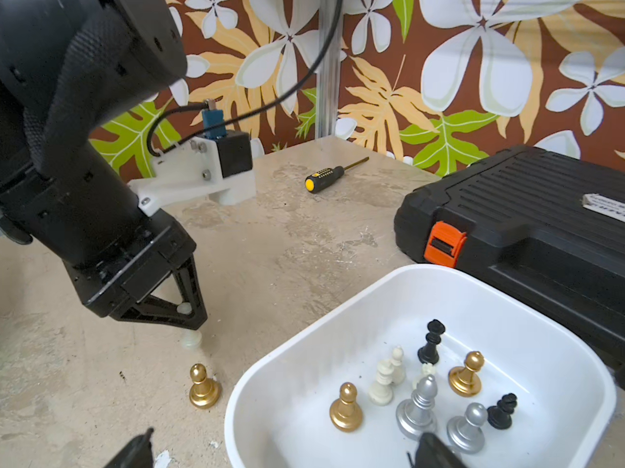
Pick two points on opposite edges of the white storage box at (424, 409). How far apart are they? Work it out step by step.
Real span ~ 24.8 cm
Edges: (226, 439), (612, 382)
Apparent span = sqrt((612 - 226)**2 + (439 - 382)**2) = 390 px
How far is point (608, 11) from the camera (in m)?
0.40
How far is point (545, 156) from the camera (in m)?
0.46
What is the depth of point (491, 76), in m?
0.52
